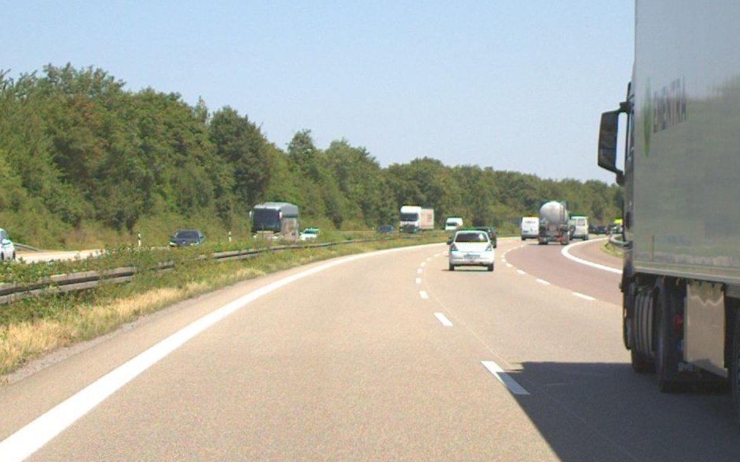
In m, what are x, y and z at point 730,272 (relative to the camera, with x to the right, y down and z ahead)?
(2.84, 0.32, 21.45)

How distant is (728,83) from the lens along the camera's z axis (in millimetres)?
21744

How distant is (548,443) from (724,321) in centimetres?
453

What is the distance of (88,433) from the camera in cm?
1959

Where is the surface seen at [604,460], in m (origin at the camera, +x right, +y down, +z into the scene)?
(1.56, 1.52, 18.05)

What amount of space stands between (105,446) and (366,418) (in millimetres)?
3492

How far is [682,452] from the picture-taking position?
18.7 m

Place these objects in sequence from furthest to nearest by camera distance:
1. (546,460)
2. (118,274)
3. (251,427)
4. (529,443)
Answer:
(118,274) > (251,427) > (529,443) > (546,460)

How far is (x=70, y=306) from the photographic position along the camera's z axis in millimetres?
40295

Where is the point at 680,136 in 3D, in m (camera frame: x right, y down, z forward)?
(2.91, -0.88, 25.40)

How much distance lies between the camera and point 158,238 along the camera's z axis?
59763mm

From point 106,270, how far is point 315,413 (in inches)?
1050

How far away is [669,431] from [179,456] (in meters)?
4.40

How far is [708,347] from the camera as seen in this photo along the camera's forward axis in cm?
2357

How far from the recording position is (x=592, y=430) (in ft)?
67.1

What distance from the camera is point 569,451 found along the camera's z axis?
1843 cm

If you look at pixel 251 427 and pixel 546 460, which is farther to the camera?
pixel 251 427

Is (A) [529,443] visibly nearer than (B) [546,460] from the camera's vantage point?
No

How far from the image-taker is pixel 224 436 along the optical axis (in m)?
19.6

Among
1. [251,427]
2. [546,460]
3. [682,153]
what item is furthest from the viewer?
[682,153]

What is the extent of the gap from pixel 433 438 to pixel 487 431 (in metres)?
0.82

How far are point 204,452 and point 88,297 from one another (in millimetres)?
25417

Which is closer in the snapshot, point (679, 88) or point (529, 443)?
point (529, 443)
